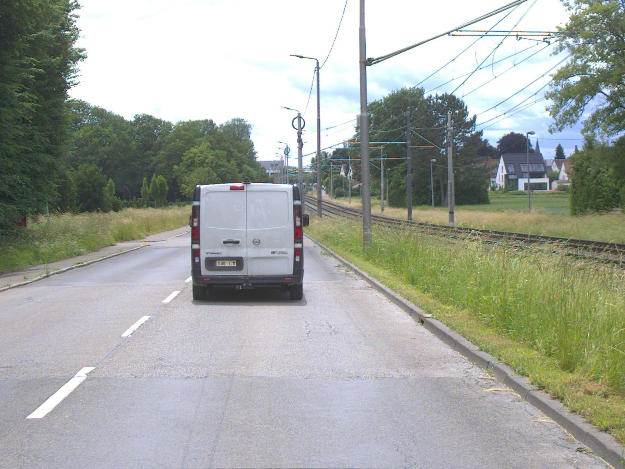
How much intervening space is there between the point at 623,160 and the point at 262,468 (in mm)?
72028

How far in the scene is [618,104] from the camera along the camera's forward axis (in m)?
78.1

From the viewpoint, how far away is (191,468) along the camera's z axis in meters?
7.83

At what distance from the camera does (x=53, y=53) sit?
154ft

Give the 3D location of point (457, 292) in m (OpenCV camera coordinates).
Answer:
(2.16, 0.85, 20.05)

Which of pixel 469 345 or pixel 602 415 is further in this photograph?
pixel 469 345

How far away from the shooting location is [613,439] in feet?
27.5

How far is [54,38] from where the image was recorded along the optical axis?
1848 inches

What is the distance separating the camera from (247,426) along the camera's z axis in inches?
363

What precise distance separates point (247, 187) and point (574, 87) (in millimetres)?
61103

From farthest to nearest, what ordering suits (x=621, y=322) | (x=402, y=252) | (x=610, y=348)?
1. (x=402, y=252)
2. (x=610, y=348)
3. (x=621, y=322)

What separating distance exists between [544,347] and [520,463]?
531 centimetres

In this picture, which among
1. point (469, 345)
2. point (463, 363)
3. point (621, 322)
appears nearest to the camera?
point (621, 322)

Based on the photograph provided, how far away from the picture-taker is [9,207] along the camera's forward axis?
4071 cm

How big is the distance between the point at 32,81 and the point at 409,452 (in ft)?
118

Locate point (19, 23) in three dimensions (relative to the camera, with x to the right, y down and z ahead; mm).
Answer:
(-8978, -6405, 40773)

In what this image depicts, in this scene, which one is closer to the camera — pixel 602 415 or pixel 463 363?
pixel 602 415

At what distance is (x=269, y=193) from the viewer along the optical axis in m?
21.1

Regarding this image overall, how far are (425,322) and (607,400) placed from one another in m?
8.33

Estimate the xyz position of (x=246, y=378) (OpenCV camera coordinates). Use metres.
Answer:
(-0.58, 1.26, 11.81)

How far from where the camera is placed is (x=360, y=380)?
12.1 m

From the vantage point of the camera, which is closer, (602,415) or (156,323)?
(602,415)

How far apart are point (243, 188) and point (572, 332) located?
9.70 metres
